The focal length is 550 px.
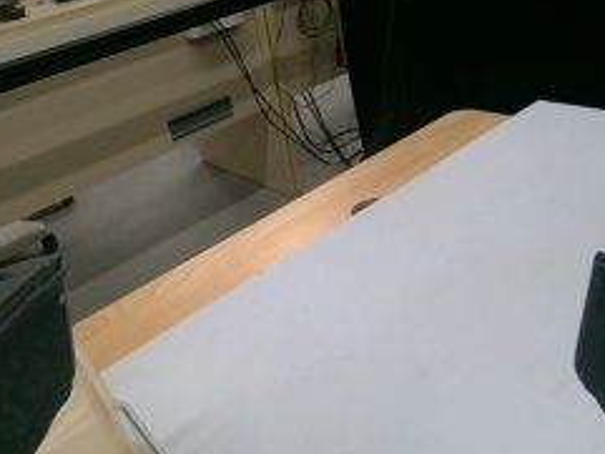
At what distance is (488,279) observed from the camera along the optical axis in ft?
1.239

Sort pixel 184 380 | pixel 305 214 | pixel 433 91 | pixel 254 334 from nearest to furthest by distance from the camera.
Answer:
pixel 184 380, pixel 254 334, pixel 305 214, pixel 433 91

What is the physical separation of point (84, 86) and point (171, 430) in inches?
46.61

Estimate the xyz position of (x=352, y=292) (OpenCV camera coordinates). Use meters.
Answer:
(0.034, 0.046, 0.388)

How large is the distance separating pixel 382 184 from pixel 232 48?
1.105 metres

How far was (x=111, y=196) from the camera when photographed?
6.844ft

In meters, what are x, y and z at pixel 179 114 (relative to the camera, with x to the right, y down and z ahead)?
(-0.346, -0.315, 1.505)

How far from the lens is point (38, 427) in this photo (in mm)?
78

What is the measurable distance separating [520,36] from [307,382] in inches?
48.30

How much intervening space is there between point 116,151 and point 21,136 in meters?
0.248

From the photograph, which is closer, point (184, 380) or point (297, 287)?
point (184, 380)

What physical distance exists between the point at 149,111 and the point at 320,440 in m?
1.300

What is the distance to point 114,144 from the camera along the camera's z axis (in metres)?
1.411

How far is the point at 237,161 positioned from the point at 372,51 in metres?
0.739

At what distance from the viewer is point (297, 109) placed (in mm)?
1782

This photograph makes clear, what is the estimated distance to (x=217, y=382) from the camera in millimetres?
331

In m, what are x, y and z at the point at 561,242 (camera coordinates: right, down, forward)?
(0.183, 0.011, 0.401)

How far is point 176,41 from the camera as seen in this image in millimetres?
1413

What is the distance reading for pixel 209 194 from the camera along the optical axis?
6.465 ft

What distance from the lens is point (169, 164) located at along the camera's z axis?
2267 millimetres

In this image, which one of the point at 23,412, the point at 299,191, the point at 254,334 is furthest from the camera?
the point at 299,191

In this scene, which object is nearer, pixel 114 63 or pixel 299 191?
pixel 114 63
